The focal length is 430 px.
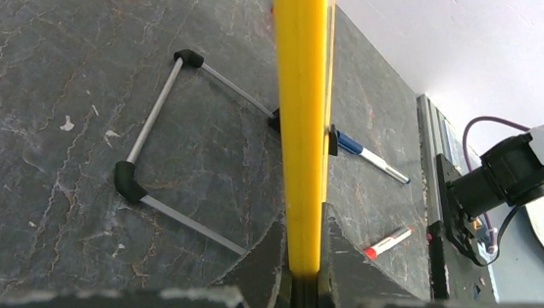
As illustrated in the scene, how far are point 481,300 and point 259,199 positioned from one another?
351mm

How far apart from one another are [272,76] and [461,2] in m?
0.488

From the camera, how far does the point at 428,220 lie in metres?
0.529

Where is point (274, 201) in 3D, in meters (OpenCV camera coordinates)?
(0.003, 0.038, 0.337)

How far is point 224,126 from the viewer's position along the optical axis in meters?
0.343

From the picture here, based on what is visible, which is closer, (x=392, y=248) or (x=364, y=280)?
(x=364, y=280)

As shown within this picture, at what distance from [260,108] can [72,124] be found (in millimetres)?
174

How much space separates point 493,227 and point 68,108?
0.670 meters

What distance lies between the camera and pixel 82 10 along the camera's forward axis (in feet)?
0.994

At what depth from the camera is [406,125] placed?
675 millimetres

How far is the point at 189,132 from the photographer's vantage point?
1.017ft

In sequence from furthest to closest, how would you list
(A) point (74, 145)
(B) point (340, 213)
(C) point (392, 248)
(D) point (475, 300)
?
1. (D) point (475, 300)
2. (C) point (392, 248)
3. (B) point (340, 213)
4. (A) point (74, 145)

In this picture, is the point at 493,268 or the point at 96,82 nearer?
the point at 96,82

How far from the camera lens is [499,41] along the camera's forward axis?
76.1cm

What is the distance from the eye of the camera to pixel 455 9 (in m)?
0.745

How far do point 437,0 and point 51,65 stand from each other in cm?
68.2

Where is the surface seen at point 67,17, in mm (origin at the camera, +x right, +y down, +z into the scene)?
(-132, -89, 289)

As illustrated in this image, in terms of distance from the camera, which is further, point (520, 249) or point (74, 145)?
point (520, 249)

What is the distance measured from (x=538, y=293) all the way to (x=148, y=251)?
70.4 cm

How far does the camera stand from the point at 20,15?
265 millimetres

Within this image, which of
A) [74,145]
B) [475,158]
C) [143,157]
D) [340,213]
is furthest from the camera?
[475,158]

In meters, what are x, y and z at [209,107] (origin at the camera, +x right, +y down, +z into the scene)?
(-0.049, -0.037, 0.342)

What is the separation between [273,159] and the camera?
365 millimetres
